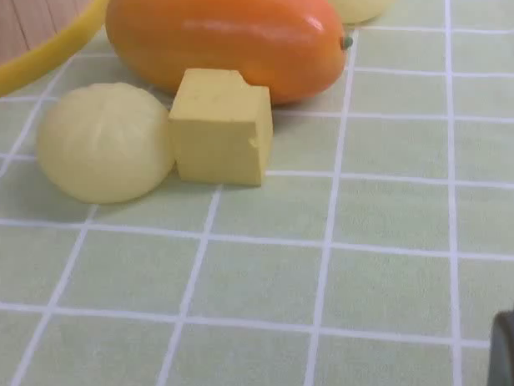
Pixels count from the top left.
Operator: Tell me the width of the yellow cube @ <219, 124> in the real world.
1. 4.3 centimeters
2. 2.4 centimeters
Robot: 1
Operator: If I drew a straight line from the yellow cube @ <219, 124> to the mango @ <224, 27>, how long would it be?
1. 4.8 centimeters
2. 17.9 centimeters
3. 9.3 centimeters
Robot: 1
